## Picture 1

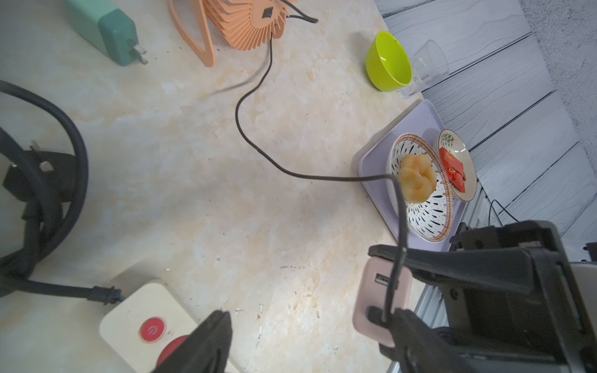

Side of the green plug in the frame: left.
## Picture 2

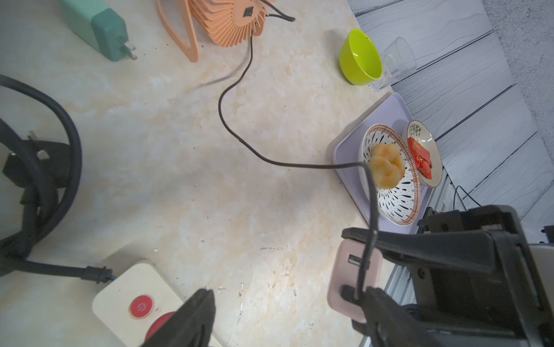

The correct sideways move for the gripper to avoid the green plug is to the right.
